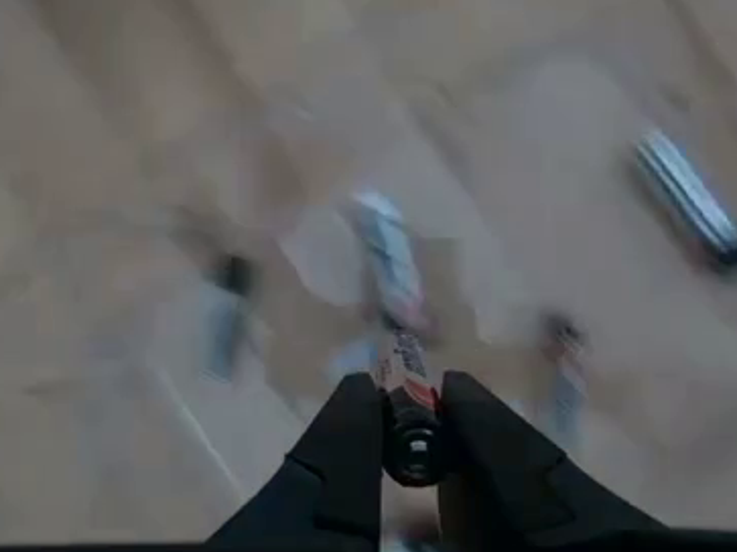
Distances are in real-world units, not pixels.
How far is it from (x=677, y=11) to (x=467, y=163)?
8.3 cm

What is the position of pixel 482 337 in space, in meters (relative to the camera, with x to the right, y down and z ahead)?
(0.038, 0.021, 0.223)

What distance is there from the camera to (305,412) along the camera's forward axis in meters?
0.227

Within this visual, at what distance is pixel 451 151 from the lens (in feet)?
0.734

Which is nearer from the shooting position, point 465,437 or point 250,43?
point 465,437

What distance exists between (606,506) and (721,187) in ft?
0.612

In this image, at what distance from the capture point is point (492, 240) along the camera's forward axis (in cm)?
22.3

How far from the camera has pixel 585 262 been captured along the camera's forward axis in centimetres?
22.1

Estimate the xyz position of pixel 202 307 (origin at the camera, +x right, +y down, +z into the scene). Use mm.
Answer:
(-59, 11, 230)

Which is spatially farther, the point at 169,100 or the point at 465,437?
the point at 169,100

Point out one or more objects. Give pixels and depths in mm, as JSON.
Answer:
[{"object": "small battery", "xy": [403, 396], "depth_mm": 94}]

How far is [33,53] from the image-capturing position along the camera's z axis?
0.767 feet

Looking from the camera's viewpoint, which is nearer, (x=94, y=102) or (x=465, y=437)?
(x=465, y=437)

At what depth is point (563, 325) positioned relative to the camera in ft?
0.725

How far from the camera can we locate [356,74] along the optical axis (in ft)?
0.741

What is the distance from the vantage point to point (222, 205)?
0.229 m

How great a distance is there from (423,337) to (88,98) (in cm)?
14.6

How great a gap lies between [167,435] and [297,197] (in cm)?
9.6
